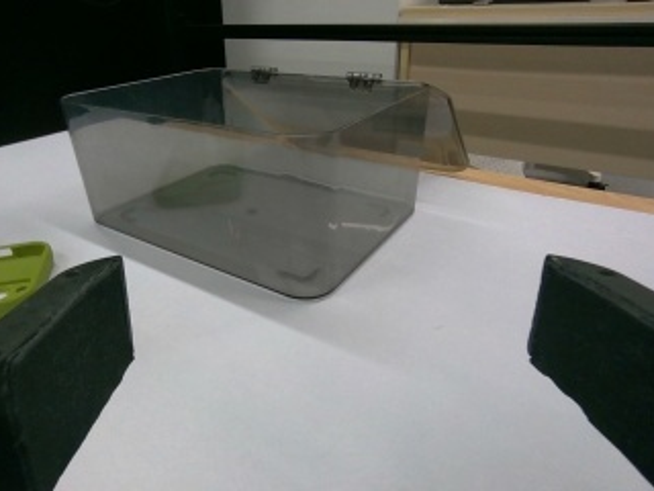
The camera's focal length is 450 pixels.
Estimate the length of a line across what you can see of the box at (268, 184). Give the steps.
Physical size ≈ 25.0 cm
Opposite edges: (84, 184), (415, 184)
Apparent size = 415 - 84 = 331 px
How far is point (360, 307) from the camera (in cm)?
25.0
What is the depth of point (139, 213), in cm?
31.4
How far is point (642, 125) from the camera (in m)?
1.134
